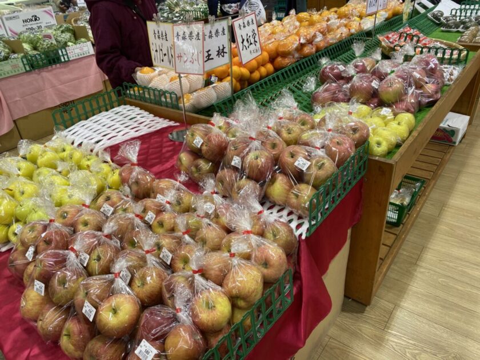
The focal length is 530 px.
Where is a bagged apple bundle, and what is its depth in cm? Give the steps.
Position in the image: (150, 276)
Edge pixels: (146, 307), (154, 238)
Apparent size = √((154 - 146)² + (307 - 238)²) = 69 px
True size ≈ 13.9 cm
Depth = focal length · true size / apparent size = 530 · 13.9 / 69 = 106.8 cm
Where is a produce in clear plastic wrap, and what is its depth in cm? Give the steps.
Position in the image: (134, 171)
Edge pixels: (125, 142), (143, 198)
Apparent size = √((143 - 125)² + (198 - 142)²) = 59 px
True size ≈ 15.4 cm
Depth = focal length · true size / apparent size = 530 · 15.4 / 59 = 138.3 cm
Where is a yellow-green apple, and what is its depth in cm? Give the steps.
Position in the image: (244, 284)
Edge pixels: (242, 308), (246, 261)
Apparent size = √((246 - 242)² + (308 - 261)²) = 47 px
True size ≈ 9.2 cm
Depth = focal length · true size / apparent size = 530 · 9.2 / 47 = 103.7 cm
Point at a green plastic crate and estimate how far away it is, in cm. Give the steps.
Position in the image: (336, 188)
Edge pixels: (307, 235), (367, 141)
Apparent size = √((367 - 307)² + (235 - 141)²) = 112 px
True size ≈ 27.7 cm
Depth = focal length · true size / apparent size = 530 · 27.7 / 112 = 131.1 cm
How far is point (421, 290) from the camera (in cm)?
187.5
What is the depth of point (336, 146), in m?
1.328
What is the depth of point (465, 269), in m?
1.951
